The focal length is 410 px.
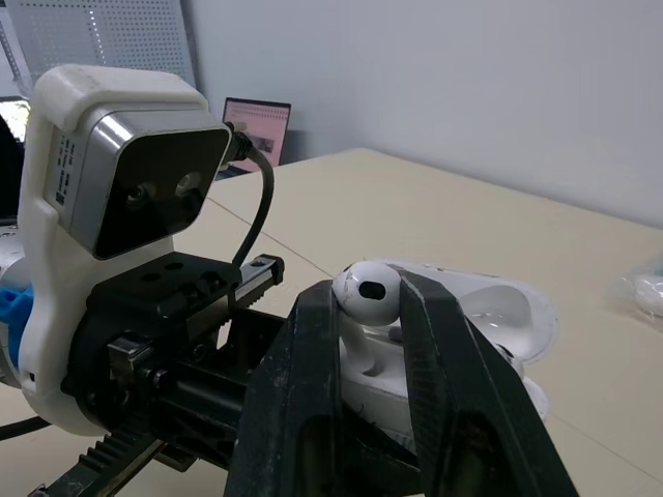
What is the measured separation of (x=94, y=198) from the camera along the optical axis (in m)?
0.10

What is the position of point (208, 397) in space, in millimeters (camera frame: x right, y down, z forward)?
(-34, 40, 110)

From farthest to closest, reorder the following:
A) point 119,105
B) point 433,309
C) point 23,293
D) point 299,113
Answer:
point 299,113 > point 23,293 > point 119,105 > point 433,309

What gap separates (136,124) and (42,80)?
24 millimetres

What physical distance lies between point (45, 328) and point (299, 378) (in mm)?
96

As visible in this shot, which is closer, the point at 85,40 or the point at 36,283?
the point at 36,283

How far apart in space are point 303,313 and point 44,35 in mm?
1223

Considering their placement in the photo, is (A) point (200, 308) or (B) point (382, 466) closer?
(B) point (382, 466)

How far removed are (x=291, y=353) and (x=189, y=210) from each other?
0.259ft

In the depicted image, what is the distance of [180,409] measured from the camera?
4.25 inches

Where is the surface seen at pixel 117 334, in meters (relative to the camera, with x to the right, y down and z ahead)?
(-0.063, 0.025, 0.118)

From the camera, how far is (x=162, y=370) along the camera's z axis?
0.11 meters

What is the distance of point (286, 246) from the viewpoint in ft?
1.62

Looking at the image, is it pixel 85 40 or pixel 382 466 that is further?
pixel 85 40

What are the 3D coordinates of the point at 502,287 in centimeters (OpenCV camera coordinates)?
(4.3, 1.0, 10.3)

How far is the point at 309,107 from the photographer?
911 mm

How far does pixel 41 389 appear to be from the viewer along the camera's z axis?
0.399ft

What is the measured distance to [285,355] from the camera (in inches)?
2.68

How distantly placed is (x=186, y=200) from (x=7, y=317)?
70mm

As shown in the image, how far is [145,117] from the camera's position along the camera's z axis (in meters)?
0.10

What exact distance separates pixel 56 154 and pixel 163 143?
27mm

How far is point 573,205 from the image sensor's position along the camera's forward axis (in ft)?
2.00

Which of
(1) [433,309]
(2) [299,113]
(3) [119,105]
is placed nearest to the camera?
(1) [433,309]
